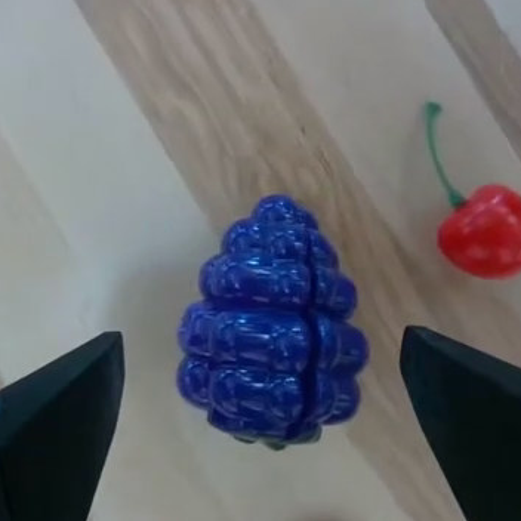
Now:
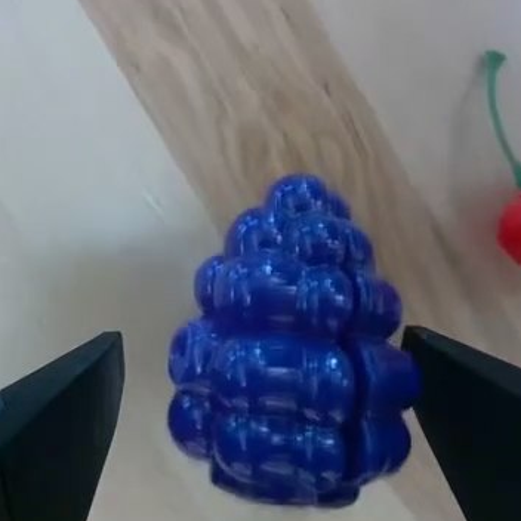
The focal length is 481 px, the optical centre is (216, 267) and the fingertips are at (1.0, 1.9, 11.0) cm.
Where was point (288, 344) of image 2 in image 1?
[264, 317]
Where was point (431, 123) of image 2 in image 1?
[385, 157]
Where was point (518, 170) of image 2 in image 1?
[451, 192]
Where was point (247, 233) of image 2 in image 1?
[237, 238]
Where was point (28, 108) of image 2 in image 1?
[77, 150]
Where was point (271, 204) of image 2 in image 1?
[256, 217]
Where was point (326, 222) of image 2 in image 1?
[294, 229]
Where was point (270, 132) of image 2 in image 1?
[259, 164]
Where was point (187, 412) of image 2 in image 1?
[191, 371]
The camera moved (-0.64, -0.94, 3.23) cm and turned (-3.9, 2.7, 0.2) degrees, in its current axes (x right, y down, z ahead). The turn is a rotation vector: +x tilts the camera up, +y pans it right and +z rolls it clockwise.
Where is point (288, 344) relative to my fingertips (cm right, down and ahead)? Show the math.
Same point in image 1: (264, 317)
Lens distortion: small
Without the rotation = (264, 317) rotated by (3.9, -2.7, -0.2) degrees = (241, 284)
Disparity in y = 284 - 344 = -60 px
Pixels from centre = 284 - 267 = 17 px
Depth = (focal length × move down - pixels from centre × move ahead) / disparity = (481 × (-0.94) - 17 × 3.23) / (-60) = (-452.14 - 54.91) / (-60) = -507.05 / (-60) = 8.5 cm
Right of the camera = (x - centre x) × depth / focal length = (288 - 216) × 8.5 / 481 = 1.3 cm
Down from the camera = (y - centre y) × depth / focal length = (344 - 267) × 8.5 / 481 = 1.4 cm
From the fingertips = (right, down, depth) - fingertips = (1.3, 1.4, 8.5) - (1.0, 1.9, 11.0) = (0.3, -0.5, -2.5) cm
Between the fingers? maybe
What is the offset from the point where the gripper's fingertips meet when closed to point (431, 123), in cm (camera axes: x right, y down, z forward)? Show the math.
Same point in image 1: (385, 157)
Lens distortion: small
Without the rotation = (385, 157) rotated by (3.9, -2.7, -0.2) degrees = (362, 123)
Disparity in x = 362 - 431 = -69 px
Pixels from centre = 362 - 216 = 146 px
Depth = (focal length × move right - pixels from centre × move ahead) / disparity = (481 × (-0.64) - 146 × 3.23) / (-69) = (-307.84 - 471.58) / (-69) = -779.42 / (-69) = 11.3 cm
Right of the camera = (x - centre x) × depth / focal length = (431 - 216) × 11.3 / 481 = 5.1 cm
Down from the camera = (y - centre y) × depth / focal length = (123 - 267) × 11.3 / 481 = -3.4 cm
From the fingertips = (right, down, depth) - fingertips = (5.1, -3.4, 11.3) - (1.0, 1.9, 11.0) = (4.1, -5.3, 0.3) cm
Between the fingers? no
